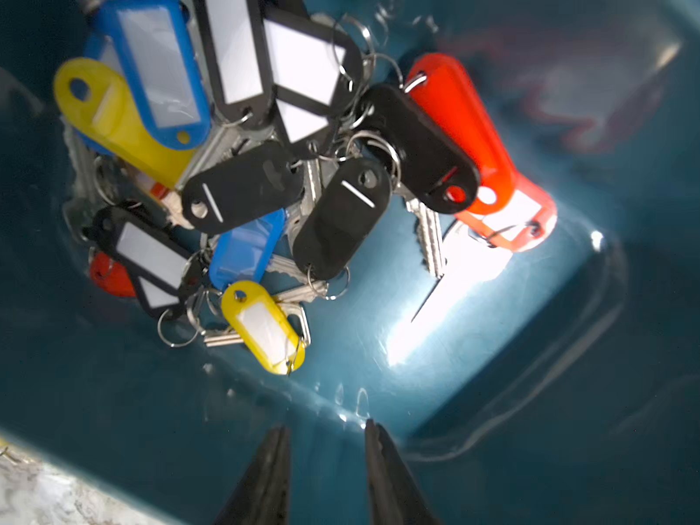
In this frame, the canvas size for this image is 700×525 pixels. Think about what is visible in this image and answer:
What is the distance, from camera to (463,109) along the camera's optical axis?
8.8 cm

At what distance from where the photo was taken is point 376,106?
96 millimetres

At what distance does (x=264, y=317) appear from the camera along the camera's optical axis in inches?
4.96

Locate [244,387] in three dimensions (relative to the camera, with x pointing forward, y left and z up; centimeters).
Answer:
(13.9, 5.2, -5.8)

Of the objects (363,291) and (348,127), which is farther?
(363,291)

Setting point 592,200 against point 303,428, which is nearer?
point 592,200

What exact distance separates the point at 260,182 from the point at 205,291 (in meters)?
0.056

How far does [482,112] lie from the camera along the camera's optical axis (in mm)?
88

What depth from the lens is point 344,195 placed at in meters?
0.108

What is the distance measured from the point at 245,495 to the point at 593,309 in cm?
13.4

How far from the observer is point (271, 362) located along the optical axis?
133 millimetres

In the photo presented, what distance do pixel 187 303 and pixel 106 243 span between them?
4.0 centimetres

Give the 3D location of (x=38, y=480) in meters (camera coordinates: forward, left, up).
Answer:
(0.197, 0.230, -0.151)

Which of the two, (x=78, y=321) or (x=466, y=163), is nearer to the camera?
(x=466, y=163)

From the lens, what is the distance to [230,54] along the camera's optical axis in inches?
3.62

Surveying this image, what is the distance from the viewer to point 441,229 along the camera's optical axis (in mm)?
117

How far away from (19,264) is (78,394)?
2.14 inches

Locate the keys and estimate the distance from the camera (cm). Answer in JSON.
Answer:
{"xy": [260, 182], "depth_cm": 10.7}
